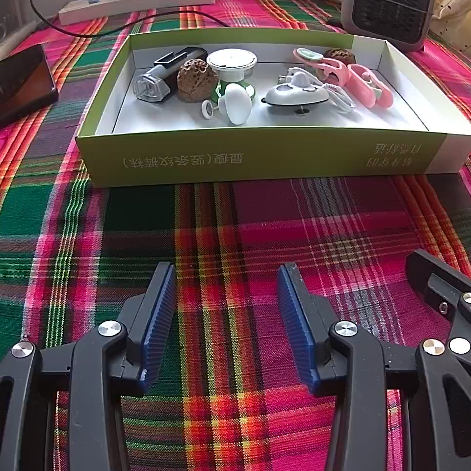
If every pixel's x is replaced by image width minus x, does the black phone then sit to the left or right of the brown walnut? right
Someone meant to say 'the left one' of the black phone and the white knob, as the camera sees them, but said 'the right one' by mistake. Which did they intend, the black phone or the white knob? the black phone
